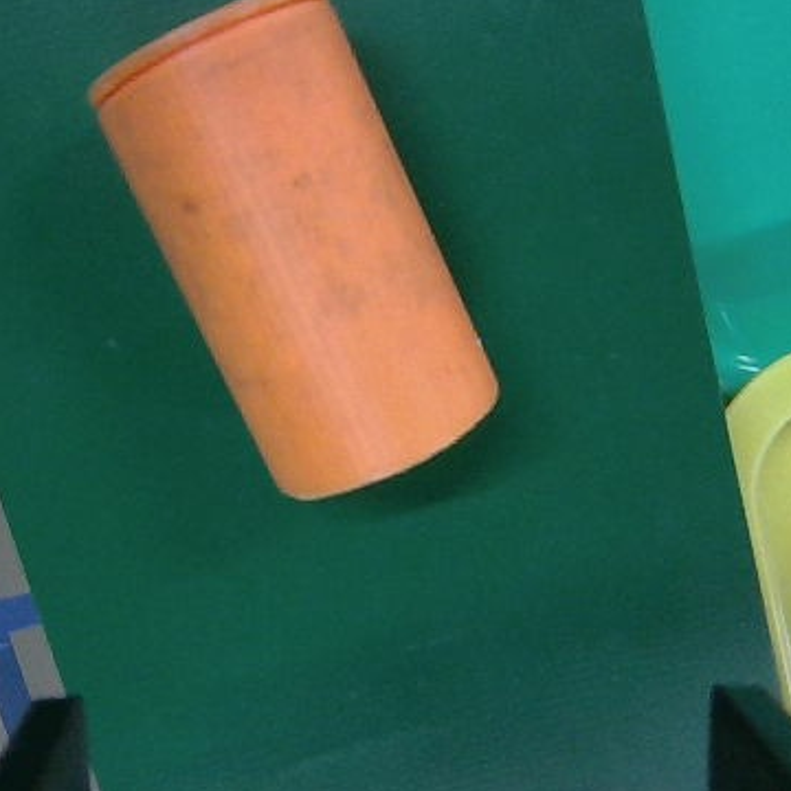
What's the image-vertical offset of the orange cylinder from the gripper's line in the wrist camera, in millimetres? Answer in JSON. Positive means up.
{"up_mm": 74}
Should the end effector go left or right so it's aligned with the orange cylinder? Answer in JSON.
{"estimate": "left"}
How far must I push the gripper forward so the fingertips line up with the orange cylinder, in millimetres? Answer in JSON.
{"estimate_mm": 16}
